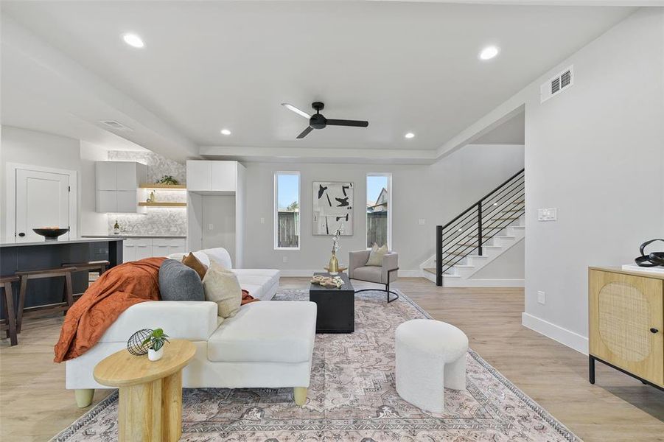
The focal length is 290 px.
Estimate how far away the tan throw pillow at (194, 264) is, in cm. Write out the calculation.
Edge pixels: (183, 255), (205, 275)
True span ≈ 24.2 cm
Apparent span = √((205 − 183)² + (275 − 255)²) = 30 px
Distance from the camera = focal length × true span ÷ apparent span = 290 × 24.2 ÷ 30 = 233.9 cm
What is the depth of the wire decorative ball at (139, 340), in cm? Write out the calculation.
Edge pixels: (140, 329), (140, 355)
True span ≈ 14.0 cm
Apparent span = 355 − 329 = 26 px
Distance from the camera = focal length × true span ÷ apparent span = 290 × 14.0 ÷ 26 = 156.2 cm
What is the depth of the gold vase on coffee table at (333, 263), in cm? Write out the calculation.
Edge pixels: (333, 250), (333, 275)
True span ≈ 32.5 cm
Apparent span = 275 − 250 = 25 px
Distance from the camera = focal length × true span ÷ apparent span = 290 × 32.5 ÷ 25 = 377.0 cm
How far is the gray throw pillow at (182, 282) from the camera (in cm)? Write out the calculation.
Edge pixels: (158, 280), (201, 280)
True span ≈ 30.3 cm
Apparent span = 201 − 158 = 43 px
Distance from the camera = focal length × true span ÷ apparent span = 290 × 30.3 ÷ 43 = 204.3 cm
